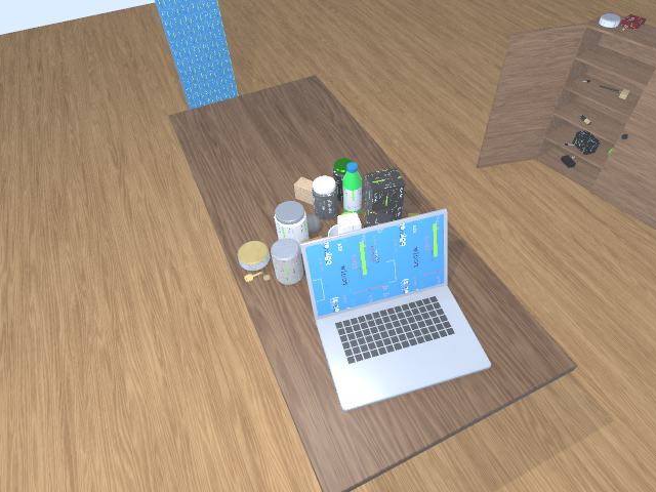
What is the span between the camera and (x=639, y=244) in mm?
2273

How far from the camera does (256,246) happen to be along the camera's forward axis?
48.45 inches

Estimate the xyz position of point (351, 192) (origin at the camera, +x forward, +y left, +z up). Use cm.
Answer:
(127.1, -6.6, 15.3)

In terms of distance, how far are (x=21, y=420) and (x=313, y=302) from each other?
1.545 metres

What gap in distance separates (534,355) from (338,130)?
999 millimetres

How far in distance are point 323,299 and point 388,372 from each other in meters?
0.226

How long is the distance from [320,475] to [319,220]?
2.155 feet

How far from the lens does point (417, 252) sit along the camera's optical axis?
1075 millimetres

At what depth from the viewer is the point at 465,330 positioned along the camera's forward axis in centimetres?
105.7

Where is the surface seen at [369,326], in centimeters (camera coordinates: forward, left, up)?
(107.6, -10.0, -19.4)

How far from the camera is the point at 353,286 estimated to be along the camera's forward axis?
1.075 m

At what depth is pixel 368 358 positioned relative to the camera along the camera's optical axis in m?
1.023

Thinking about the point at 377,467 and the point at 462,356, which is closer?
the point at 377,467

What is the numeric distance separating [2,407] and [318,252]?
1.718 meters

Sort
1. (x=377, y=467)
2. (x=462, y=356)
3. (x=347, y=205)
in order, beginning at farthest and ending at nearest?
1. (x=347, y=205)
2. (x=462, y=356)
3. (x=377, y=467)

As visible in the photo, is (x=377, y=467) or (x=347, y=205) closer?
(x=377, y=467)

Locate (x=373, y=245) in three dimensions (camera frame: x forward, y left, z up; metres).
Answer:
(1.035, -0.106, 0.001)

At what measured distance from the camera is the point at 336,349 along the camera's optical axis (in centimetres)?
104.3

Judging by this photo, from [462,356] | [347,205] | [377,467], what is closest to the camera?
[377,467]

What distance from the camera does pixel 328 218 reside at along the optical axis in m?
1.322

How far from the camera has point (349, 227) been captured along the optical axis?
1.025 meters

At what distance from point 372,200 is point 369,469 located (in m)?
0.642
